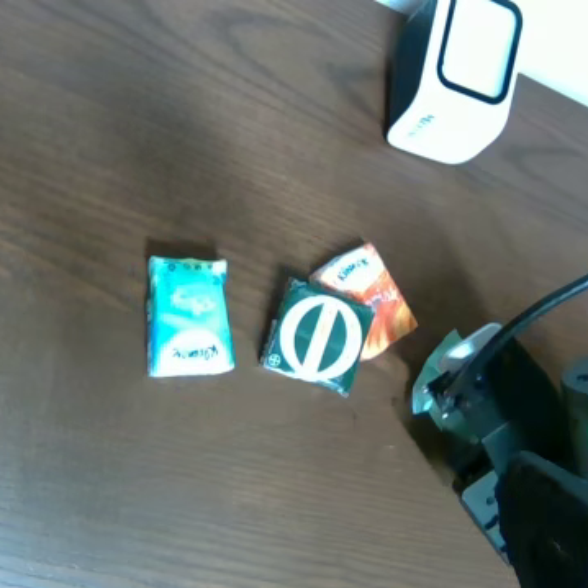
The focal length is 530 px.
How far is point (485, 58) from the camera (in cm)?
42.5
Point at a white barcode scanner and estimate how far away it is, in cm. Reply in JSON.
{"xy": [452, 79], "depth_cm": 41.5}
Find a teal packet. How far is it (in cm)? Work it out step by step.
Pixel: (190, 336)
Edge pixels: (190, 259), (190, 374)
Apparent size = 374 − 259 = 115 px
Real size ≈ 7.2 cm
Distance = focal length × real size / apparent size = 530 × 7.2 / 115 = 33.2 cm
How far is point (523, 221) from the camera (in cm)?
50.3
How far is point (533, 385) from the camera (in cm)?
30.6
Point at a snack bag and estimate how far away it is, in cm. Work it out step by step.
Pixel: (354, 275)
Edge pixels: (339, 257), (392, 342)
Apparent size = √((392 − 339)² + (342 − 257)²) = 100 px
Real size ≈ 7.3 cm
Distance = focal length × real size / apparent size = 530 × 7.3 / 100 = 38.7 cm
